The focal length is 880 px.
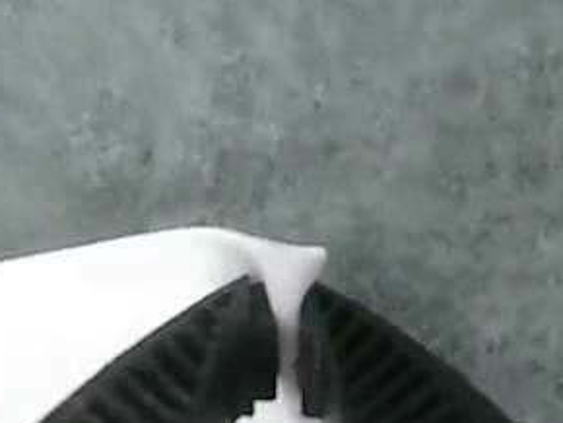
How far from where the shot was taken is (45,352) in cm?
14.0

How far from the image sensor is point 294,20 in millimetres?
137

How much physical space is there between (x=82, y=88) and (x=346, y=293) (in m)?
0.05

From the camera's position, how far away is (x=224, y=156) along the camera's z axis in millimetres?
139

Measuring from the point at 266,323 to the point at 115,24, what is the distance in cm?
5.4

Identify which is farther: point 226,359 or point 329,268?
point 329,268

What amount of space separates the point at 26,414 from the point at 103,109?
0.159 ft

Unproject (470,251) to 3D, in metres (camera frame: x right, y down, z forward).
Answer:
(0.030, 0.006, 0.137)

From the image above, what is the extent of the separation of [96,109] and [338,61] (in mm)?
39

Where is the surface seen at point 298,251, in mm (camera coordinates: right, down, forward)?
(3, 6, 139)

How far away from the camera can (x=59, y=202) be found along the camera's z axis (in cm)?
14.1

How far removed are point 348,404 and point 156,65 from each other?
0.211ft

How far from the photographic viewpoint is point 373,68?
137 millimetres

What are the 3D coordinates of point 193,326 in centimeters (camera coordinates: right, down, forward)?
(-1.2, 1.5, 11.8)

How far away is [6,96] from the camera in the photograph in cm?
14.1

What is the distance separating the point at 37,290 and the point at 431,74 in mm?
70

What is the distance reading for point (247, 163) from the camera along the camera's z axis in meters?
0.14

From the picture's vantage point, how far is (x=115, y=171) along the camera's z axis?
0.461 ft

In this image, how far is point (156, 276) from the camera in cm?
14.0

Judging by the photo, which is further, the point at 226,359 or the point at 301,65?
the point at 301,65
